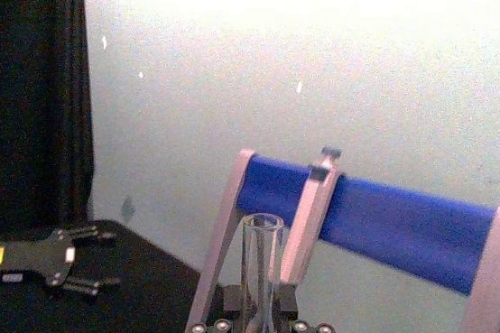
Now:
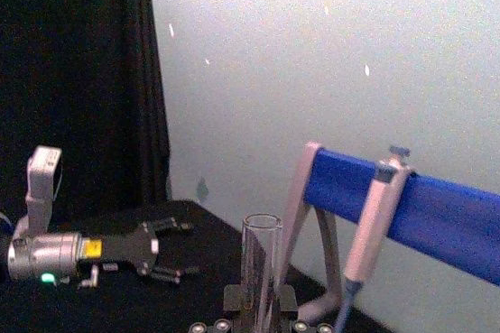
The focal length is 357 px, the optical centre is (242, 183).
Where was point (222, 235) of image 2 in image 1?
[147, 255]
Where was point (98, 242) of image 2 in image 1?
[0, 249]
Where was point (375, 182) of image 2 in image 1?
[308, 182]
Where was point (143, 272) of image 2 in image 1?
[54, 282]
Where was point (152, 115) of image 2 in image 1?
[77, 127]
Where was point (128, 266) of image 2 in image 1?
[35, 277]
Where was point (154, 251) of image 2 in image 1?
[69, 260]
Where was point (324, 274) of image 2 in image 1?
hidden
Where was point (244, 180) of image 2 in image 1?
[173, 197]
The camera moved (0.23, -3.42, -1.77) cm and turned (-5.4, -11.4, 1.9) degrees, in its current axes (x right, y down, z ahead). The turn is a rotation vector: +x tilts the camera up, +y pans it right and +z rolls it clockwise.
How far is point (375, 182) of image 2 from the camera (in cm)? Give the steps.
Same point in image 1: (308, 182)
Lens distortion: small
Corrected for the turn = (308, 182) rotated by (5.4, 11.4, -1.9) degrees = (385, 143)
Shift in y = 143 - 182 = -39 px
Pixels from centre = 143 - 183 = -40 px
Depth = (focal length * move down - pixels from centre * move ahead) / shift = (357 * (-3.42) - (-40) * (-1.77)) / (-39) = (-1220.94 - 70.8) / (-39) = -1291.74 / (-39) = 33.1 cm
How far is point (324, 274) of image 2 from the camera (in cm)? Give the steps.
Same point in image 1: hidden, so can't triangulate
Depth by eye ≈ 61.8 cm
